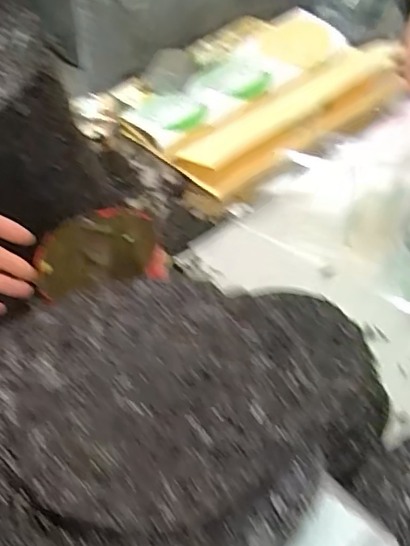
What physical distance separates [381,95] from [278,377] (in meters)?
0.964

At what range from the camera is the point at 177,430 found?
24.0cm

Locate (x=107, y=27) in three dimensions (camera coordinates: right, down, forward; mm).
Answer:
(-236, -525, 1238)

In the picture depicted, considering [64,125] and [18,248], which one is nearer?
[18,248]

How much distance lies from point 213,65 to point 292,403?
1.092 m

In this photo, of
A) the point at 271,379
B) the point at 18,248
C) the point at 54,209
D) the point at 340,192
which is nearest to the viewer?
the point at 271,379

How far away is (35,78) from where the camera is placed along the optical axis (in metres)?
0.586

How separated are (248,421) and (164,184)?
0.781 metres

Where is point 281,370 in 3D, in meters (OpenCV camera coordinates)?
(0.045, 0.061, 0.283)

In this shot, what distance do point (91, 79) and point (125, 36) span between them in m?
0.179

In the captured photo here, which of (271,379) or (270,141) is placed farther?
(270,141)

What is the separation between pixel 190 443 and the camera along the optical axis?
23.7cm

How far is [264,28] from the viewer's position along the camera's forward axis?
1.271 meters

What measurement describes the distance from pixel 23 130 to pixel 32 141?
1.5cm

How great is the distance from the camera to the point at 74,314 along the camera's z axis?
0.327 metres

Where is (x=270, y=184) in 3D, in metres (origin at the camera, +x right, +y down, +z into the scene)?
(0.111, -0.142, 0.957)

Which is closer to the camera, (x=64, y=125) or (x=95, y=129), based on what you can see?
(x=64, y=125)

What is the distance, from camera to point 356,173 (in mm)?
903

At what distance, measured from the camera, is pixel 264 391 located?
27.1 cm

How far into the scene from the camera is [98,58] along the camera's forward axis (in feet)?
4.301

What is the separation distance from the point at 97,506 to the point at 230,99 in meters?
0.998

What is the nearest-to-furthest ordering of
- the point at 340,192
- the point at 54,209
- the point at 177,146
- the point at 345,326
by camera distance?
1. the point at 345,326
2. the point at 54,209
3. the point at 340,192
4. the point at 177,146

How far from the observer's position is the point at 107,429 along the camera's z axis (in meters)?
0.225
